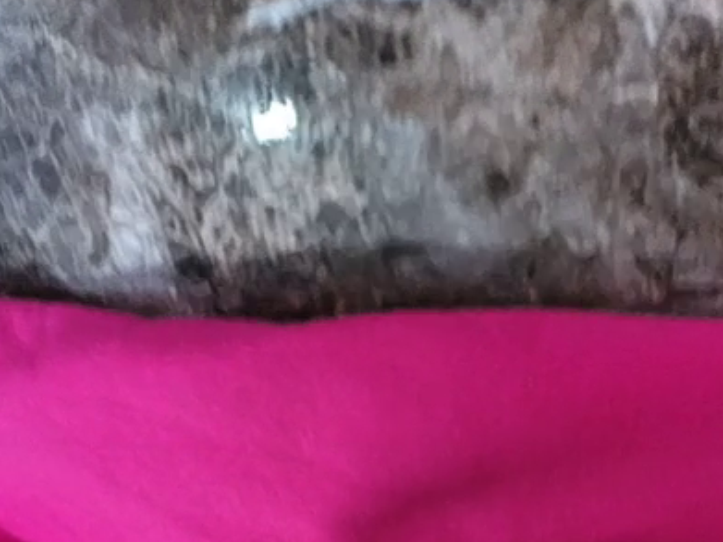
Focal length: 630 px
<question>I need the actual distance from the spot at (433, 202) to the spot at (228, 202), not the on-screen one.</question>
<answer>Approximately 3.4 centimetres.</answer>
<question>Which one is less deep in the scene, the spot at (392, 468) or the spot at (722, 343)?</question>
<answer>The spot at (722, 343).</answer>
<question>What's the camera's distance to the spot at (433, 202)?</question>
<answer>Approximately 8.5 centimetres.</answer>
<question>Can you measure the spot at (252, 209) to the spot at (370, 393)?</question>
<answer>Approximately 3.3 centimetres.</answer>
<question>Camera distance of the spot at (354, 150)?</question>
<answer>Approximately 8.8 centimetres.</answer>
